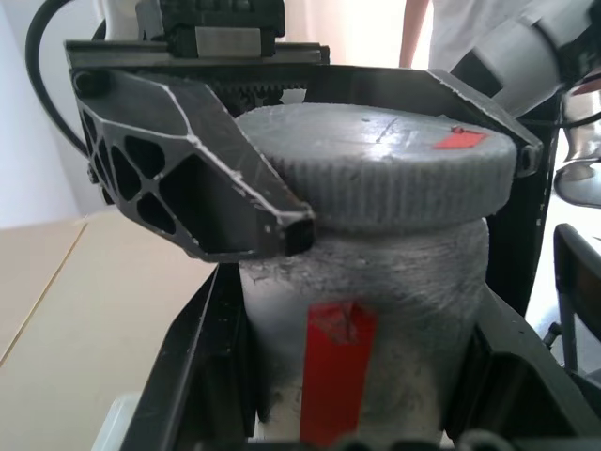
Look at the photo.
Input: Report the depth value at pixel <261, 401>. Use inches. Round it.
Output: 3 inches
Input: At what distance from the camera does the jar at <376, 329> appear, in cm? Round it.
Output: 6 centimetres
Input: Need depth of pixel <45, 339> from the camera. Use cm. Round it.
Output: 36 centimetres
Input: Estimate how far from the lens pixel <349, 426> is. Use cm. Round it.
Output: 6 centimetres
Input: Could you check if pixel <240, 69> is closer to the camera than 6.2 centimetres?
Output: No
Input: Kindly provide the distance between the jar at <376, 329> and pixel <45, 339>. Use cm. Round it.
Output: 41 centimetres
